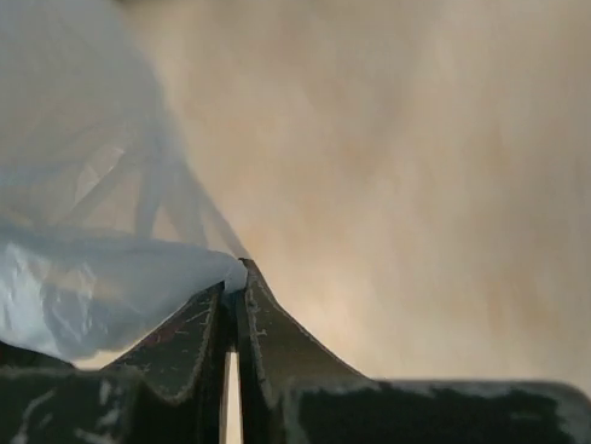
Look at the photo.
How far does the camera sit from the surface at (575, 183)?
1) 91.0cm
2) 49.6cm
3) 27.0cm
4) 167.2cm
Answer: 3
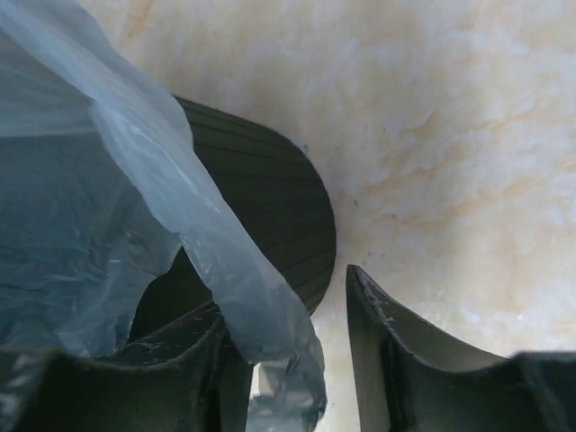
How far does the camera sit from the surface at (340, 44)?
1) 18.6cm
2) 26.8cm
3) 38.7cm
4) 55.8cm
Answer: 2
